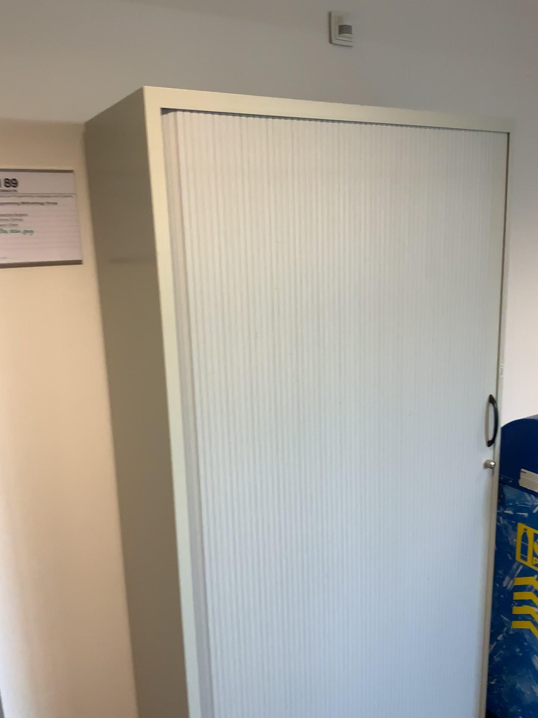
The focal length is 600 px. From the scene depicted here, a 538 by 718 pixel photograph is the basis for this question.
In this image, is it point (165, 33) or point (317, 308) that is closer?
point (317, 308)

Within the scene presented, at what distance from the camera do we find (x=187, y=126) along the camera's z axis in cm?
112

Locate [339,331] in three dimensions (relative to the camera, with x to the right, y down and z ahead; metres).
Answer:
(0.16, -0.05, 1.38)

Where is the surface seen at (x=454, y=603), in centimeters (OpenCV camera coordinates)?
(55, 74, 177)

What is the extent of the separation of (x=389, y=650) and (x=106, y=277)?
1.25 m

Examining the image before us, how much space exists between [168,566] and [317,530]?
370 millimetres

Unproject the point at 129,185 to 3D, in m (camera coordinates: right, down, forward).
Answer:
(-0.28, -0.33, 1.21)

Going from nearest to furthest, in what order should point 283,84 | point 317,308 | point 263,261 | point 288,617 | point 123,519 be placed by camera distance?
point 263,261 → point 317,308 → point 288,617 → point 123,519 → point 283,84

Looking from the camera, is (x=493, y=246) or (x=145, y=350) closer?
(x=145, y=350)

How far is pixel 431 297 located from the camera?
1.52m

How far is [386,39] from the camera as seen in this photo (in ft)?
6.06

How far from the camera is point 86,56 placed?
1399 millimetres

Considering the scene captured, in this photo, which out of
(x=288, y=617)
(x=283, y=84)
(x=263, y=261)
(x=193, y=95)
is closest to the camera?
(x=193, y=95)

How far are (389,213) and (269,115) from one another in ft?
1.24

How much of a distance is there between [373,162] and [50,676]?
1541 mm

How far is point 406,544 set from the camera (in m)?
1.62

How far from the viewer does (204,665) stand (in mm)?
1349

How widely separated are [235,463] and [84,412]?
0.46 m

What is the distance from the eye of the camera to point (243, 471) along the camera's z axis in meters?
1.31

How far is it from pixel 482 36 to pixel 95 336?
1661mm

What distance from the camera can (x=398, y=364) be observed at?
150 cm

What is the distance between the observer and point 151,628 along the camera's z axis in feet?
4.77

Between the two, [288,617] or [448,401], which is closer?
[288,617]
